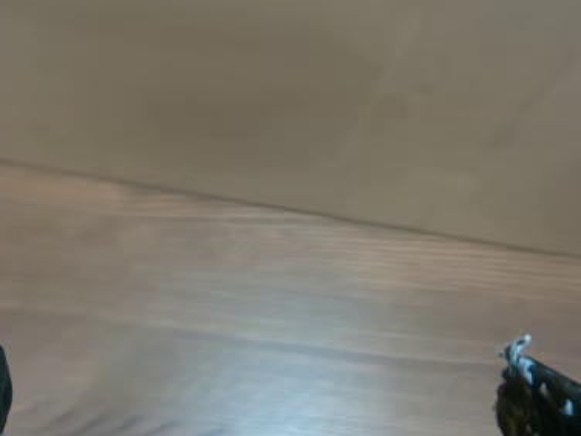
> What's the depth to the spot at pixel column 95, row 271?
54.0 centimeters
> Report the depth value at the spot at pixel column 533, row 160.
51.7 centimeters
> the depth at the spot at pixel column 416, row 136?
49.7 centimeters
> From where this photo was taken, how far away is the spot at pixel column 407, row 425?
53.3 centimeters
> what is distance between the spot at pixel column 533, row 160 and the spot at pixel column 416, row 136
12.5 centimeters
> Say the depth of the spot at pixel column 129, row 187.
59.6 centimeters
